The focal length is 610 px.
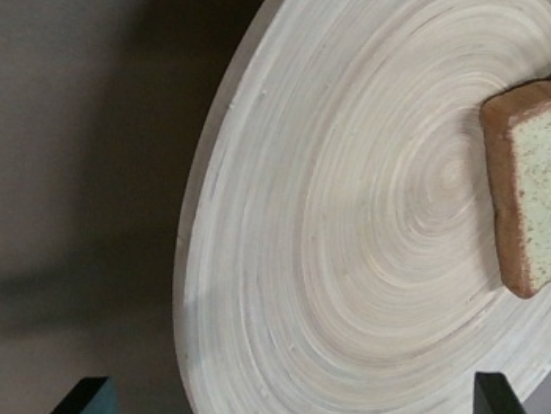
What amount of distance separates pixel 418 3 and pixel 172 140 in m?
0.100

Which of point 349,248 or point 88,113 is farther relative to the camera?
point 349,248

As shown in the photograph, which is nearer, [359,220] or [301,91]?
[301,91]

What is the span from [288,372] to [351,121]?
101mm

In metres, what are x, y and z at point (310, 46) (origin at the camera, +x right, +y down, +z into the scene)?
(0.011, -0.048, 0.177)

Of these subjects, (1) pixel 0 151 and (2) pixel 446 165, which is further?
(2) pixel 446 165

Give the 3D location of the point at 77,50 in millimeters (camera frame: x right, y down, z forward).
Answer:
(-55, -44, 174)

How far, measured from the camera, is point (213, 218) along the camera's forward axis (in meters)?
0.174

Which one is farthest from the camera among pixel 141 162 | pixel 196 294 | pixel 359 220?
pixel 359 220

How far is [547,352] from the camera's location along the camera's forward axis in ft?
1.158

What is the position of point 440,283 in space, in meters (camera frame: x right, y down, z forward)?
(0.084, 0.038, 0.304)

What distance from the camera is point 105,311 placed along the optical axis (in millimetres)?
217

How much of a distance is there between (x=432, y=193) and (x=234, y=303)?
4.61 inches

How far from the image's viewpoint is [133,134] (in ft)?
0.639

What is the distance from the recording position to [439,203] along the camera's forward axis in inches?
10.98

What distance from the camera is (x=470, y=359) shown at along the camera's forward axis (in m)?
0.332

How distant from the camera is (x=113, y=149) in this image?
193 millimetres

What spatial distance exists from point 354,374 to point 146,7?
18.3 centimetres

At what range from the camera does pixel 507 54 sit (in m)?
0.260

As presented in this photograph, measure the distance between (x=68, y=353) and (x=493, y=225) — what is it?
210mm

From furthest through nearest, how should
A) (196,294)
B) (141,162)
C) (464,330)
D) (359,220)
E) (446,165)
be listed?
(464,330)
(446,165)
(359,220)
(141,162)
(196,294)

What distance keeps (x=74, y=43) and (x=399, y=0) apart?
10.6cm

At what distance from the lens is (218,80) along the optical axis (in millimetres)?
204
